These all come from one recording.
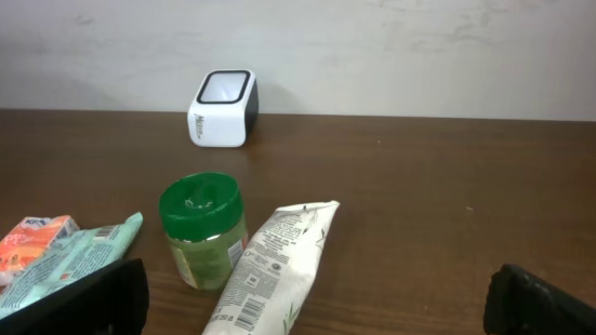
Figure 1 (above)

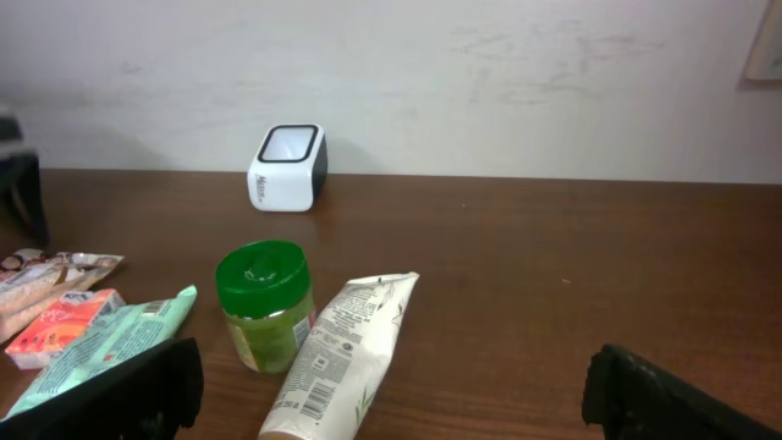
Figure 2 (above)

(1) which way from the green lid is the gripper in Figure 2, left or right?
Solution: right
